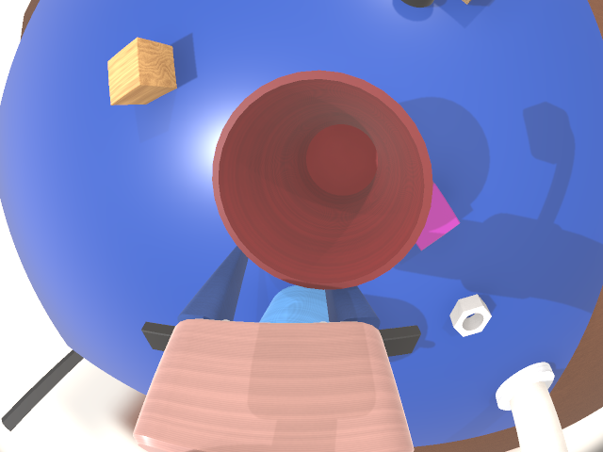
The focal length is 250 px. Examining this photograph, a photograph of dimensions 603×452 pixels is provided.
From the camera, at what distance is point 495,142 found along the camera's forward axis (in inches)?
5.21

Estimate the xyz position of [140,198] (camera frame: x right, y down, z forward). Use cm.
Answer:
(-17.7, -3.1, 23.4)

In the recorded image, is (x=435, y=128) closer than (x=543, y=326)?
Yes

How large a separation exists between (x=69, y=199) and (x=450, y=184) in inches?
20.38

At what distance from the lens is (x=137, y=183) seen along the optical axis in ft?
0.748

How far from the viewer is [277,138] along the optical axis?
12.0cm

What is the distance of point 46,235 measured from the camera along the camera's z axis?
38.8 cm

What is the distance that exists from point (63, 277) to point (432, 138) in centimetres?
78.2

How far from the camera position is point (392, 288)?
0.638ft

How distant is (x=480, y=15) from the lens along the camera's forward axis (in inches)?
3.87

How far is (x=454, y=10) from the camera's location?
104 mm

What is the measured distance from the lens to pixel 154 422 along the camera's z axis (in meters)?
0.041

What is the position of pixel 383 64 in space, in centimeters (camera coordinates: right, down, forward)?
(5.5, -10.8, 13.6)

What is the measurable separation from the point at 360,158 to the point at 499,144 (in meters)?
0.107

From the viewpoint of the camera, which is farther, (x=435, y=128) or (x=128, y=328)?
(x=128, y=328)

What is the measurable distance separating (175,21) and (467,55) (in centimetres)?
24.4

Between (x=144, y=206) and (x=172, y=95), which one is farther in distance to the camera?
(x=144, y=206)
